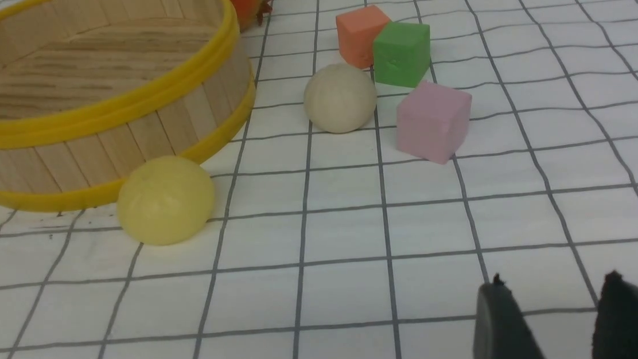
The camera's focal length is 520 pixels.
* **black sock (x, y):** no black sock in this image
* **pixel of the yellow bun:** (165, 200)
